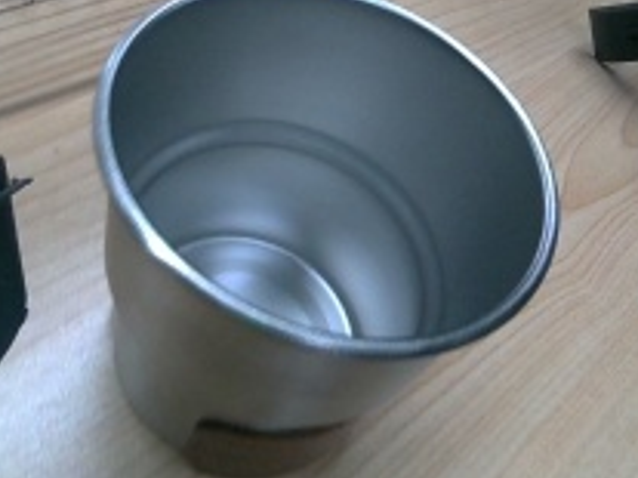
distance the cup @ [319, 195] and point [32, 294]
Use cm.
7.6 cm
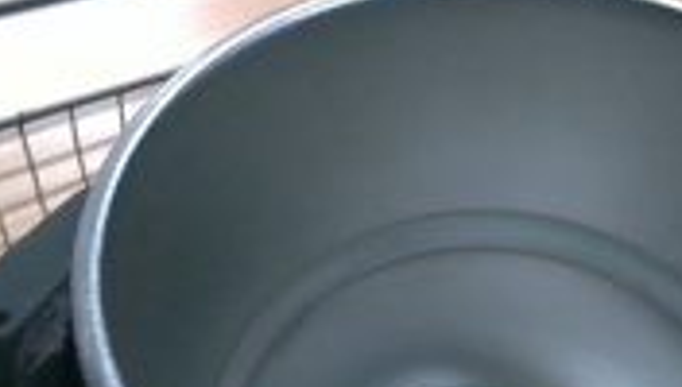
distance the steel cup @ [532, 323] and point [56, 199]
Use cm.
24.2 cm
